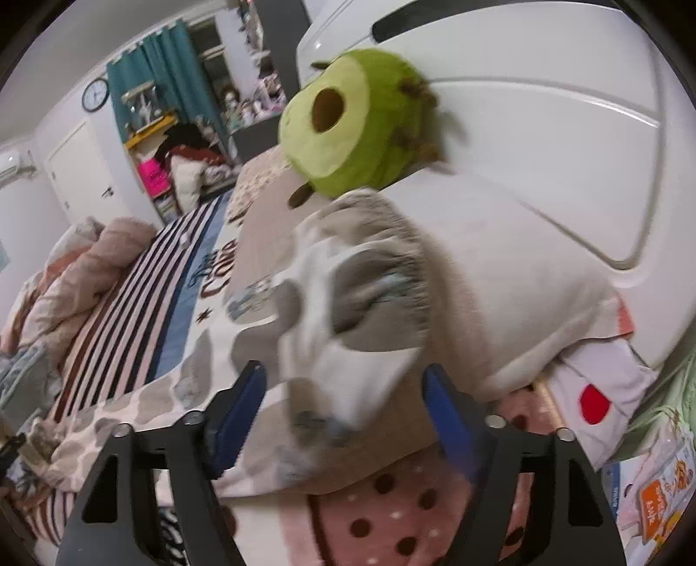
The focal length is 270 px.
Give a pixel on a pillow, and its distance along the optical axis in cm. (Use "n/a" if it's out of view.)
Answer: (500, 279), 17 centimetres
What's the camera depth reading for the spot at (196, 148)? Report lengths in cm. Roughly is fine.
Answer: 164
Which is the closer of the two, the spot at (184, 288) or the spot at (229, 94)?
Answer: spot at (184, 288)
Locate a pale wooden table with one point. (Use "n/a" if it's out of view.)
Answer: n/a
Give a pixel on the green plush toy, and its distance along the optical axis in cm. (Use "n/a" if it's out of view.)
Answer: (353, 131), 35 centimetres
